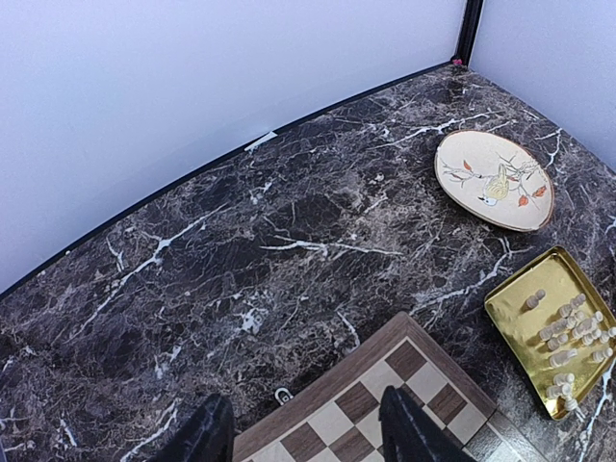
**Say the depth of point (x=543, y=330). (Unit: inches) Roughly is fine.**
12 inches

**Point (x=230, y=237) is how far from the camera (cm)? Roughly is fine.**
41 centimetres

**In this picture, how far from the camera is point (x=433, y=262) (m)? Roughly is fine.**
0.37 metres

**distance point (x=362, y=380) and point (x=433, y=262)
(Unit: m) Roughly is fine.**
0.17 metres

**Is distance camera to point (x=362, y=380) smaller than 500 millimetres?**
yep

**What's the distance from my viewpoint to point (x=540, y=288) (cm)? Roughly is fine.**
34 centimetres

